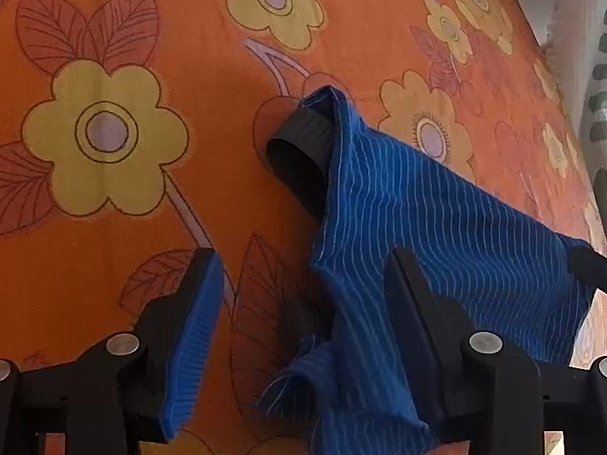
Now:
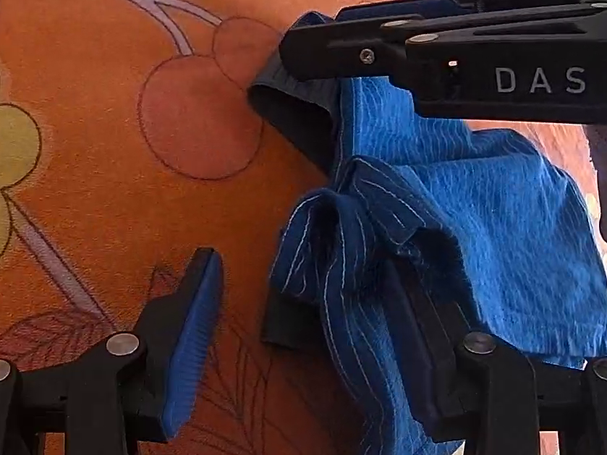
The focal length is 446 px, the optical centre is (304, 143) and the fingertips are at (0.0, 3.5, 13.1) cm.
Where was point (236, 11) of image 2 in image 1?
[320, 68]
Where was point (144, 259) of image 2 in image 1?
[249, 229]
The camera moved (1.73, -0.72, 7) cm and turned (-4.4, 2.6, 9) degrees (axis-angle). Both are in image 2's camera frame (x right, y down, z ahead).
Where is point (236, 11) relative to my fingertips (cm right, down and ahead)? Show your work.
Match in image 1: (320, 68)
Lens distortion: small
With the camera's turn undone = (320, 68) rotated by (4.4, -2.6, -9) degrees = (285, 32)
Parallax in x = 285 - 236 = 49 px
Pixels from centre = 285 - 304 = -19 px
Depth = (focal length * move right - pixels from centre * move ahead) / parallax = (446 * 1.73 - (-19) * 7) / 49 = (771.58 - (-133)) / 49 = 904.58 / 49 = 18.5 cm
Right of the camera ~ -2.9 cm
Down from the camera ~ -5.7 cm
From the fingertips = (right, down, depth) - fingertips = (-2.9, -5.7, 18.5) - (0.0, 3.5, 13.1) = (-2.9, -9.2, 5.4) cm
Between the fingers? no
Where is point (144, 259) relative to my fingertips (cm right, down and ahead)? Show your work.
Match in image 1: (249, 229)
Lens distortion: too large to triangulate
Estimated depth ~ 11.6 cm
Right of the camera ~ -4.5 cm
Down from the camera ~ 3.2 cm
From the fingertips = (right, down, depth) - fingertips = (-4.5, 3.2, 11.6) - (0.0, 3.5, 13.1) = (-4.5, -0.3, -1.5) cm
Between the fingers? maybe
